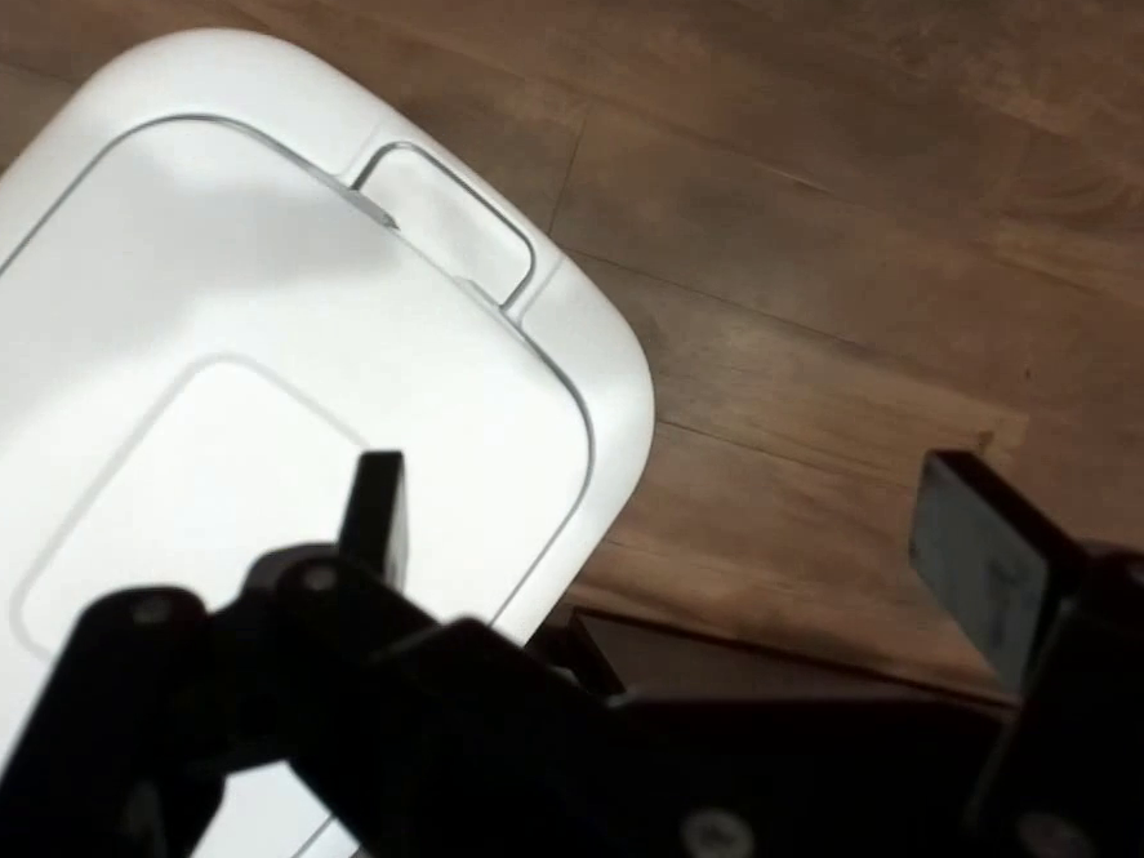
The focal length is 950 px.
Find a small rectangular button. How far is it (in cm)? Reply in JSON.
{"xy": [452, 229], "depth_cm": 42.7}
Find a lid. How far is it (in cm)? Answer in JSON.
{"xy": [277, 290], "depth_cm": 41.1}
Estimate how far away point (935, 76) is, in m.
1.067
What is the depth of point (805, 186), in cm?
106.7
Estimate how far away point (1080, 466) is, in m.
1.186
